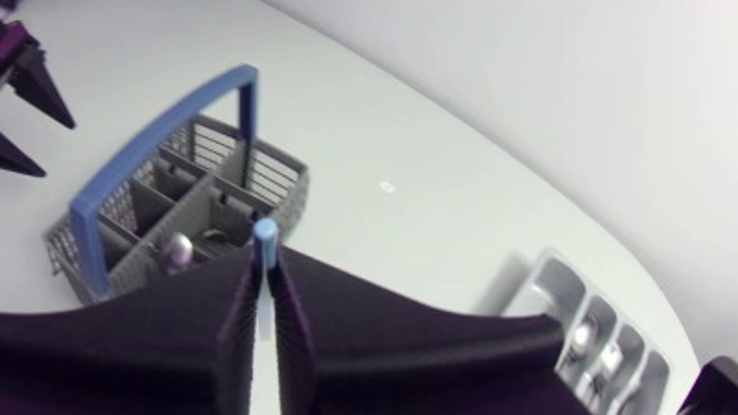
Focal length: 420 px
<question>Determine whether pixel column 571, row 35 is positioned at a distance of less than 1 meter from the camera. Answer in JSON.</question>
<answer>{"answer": true}</answer>
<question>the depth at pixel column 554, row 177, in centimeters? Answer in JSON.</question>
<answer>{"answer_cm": 72.6}</answer>
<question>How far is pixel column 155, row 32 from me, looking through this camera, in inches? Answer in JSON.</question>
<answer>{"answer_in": 28.1}</answer>
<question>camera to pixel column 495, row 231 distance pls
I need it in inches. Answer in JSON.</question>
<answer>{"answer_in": 23.7}</answer>
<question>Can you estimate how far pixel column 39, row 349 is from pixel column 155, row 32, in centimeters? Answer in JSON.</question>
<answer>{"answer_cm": 86.4}</answer>
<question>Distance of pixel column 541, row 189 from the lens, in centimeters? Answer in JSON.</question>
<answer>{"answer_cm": 70.1}</answer>
